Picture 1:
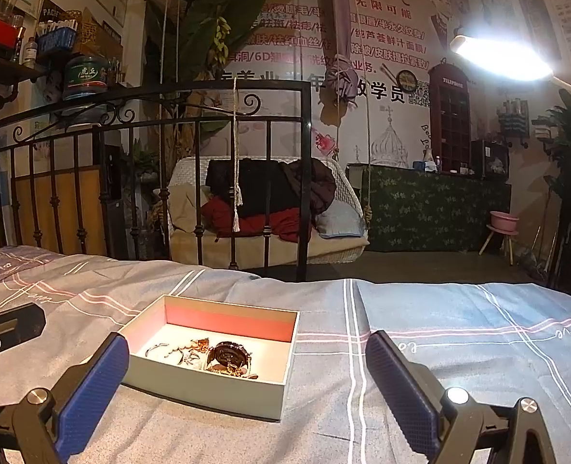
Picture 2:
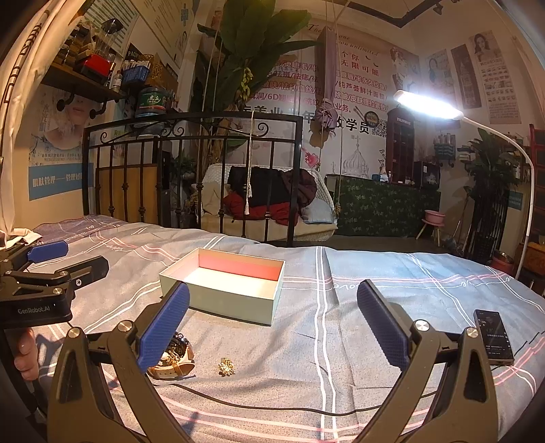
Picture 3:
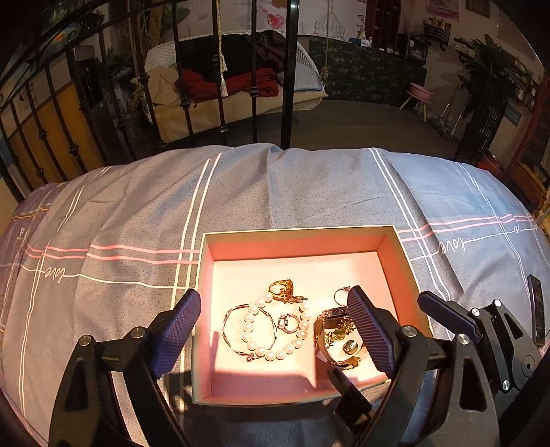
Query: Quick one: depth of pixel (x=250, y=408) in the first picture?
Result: about 0.8 ft
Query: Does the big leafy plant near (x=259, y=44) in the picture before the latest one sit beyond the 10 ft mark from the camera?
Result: no
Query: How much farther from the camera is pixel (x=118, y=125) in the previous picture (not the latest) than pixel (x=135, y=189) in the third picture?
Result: 1.8 ft
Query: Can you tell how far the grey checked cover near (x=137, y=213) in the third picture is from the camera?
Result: about 0.8 ft
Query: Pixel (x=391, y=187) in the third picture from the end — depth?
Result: about 7.8 ft
